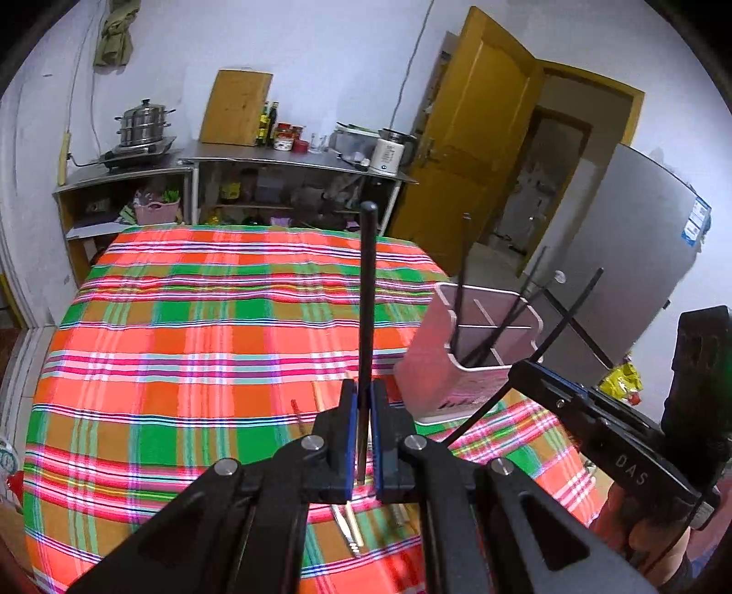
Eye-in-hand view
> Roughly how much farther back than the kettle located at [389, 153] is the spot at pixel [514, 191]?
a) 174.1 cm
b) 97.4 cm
a
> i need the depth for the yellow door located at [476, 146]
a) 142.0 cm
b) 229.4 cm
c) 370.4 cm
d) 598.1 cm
a
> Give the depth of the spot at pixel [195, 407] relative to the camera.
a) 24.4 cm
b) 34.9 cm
a
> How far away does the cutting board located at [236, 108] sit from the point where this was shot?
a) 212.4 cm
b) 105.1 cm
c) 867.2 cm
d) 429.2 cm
b
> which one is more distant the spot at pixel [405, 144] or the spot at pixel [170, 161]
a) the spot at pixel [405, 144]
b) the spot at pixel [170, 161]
a
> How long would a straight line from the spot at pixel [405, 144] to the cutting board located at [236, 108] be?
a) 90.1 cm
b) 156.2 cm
a
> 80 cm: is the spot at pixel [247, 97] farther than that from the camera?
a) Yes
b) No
a
